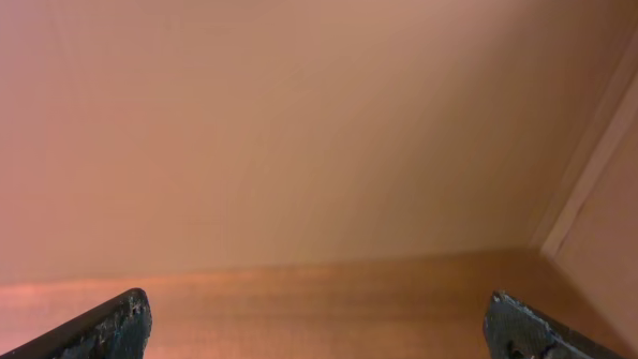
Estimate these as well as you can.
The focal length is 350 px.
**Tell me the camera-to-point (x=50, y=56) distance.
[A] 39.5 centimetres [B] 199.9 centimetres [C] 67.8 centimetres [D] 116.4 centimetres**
[A]

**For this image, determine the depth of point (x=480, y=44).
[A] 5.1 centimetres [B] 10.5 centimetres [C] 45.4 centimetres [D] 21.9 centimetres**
[C]

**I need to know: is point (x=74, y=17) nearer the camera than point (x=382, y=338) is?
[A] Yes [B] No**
[A]

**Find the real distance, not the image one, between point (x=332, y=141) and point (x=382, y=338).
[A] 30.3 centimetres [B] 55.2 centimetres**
[A]

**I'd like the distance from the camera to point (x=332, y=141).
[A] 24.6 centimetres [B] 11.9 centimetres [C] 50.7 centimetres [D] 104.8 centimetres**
[C]

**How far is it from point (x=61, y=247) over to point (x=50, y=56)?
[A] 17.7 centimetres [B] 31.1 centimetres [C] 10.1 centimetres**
[B]

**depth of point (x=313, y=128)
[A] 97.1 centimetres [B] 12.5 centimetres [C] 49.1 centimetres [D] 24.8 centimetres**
[C]

